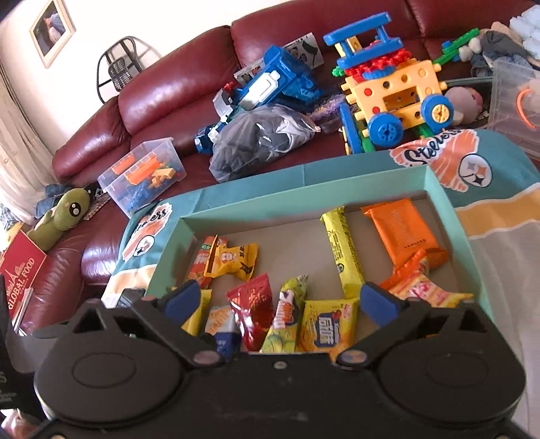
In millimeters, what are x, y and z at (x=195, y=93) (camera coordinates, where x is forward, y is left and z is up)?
(915, 351, 550)

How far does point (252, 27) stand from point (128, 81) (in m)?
0.841

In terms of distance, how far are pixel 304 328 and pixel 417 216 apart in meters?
0.179

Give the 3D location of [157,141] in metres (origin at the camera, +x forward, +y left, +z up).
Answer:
(0.795, 0.436, 0.296)

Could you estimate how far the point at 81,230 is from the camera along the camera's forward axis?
36.51 inches

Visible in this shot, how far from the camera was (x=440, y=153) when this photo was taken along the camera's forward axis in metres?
0.337

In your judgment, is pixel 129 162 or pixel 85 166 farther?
pixel 85 166

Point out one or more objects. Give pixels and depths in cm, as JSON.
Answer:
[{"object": "long yellow bar", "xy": [342, 250], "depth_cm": 27.5}, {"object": "red leather sofa", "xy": [161, 91], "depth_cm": 93.4}, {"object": "red pack", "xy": [252, 311], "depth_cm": 25.2}, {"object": "shallow teal box", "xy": [449, 216], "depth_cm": 22.8}, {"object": "orange pack", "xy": [401, 226], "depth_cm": 26.6}]

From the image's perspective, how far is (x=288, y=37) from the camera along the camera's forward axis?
28.74 inches

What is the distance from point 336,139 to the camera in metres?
0.581

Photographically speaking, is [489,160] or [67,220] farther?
[67,220]

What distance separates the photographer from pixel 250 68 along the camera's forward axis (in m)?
0.691

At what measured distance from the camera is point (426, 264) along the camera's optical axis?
21.1cm

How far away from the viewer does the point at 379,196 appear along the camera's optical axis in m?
0.311

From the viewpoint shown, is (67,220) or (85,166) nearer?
(67,220)

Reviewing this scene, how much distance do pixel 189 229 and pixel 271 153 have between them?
29.8 cm

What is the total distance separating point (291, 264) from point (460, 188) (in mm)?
268

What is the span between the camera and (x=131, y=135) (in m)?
1.137
